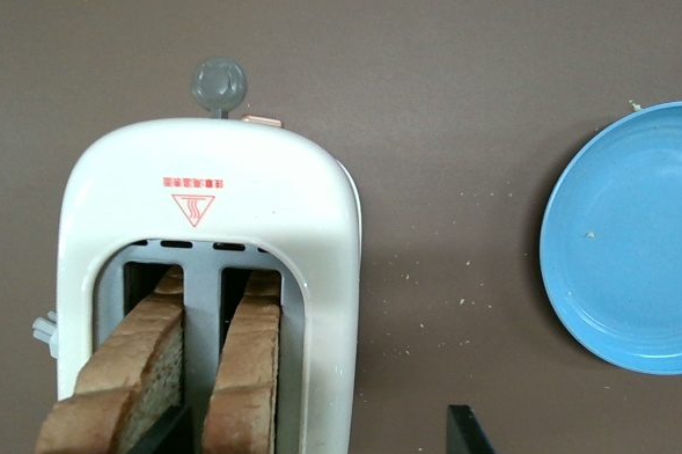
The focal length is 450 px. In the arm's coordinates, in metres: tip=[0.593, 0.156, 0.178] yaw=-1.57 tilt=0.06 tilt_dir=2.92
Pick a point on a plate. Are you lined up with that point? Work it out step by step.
Plate: pixel (629, 219)
Where the gripper would land: (325, 384)
Gap right in the image ≈ 0.220 m
Gap up in the image ≈ 0.052 m
Image right, in the arm's axes = (cos(yaw), sin(yaw)) = (cos(-1.57), sin(-1.57)) = (0.001, -1.000)
Image up, in the arm's axes = (-sin(yaw), cos(yaw)) = (1.000, 0.001)
Move = gap right × image right + gap up × image up = 0.220 × (0.001, -1.000) + 0.052 × (1.000, 0.001) = (0.052, -0.220) m
Goal = tip + move = (0.593, 0.156) + (0.052, -0.220) = (0.645, -0.064) m
Length of the move = √(0.052² + (-0.220)²) = 0.226 m
Lined up (within 0.02 m)? 0.226 ≥ 0.02, so no
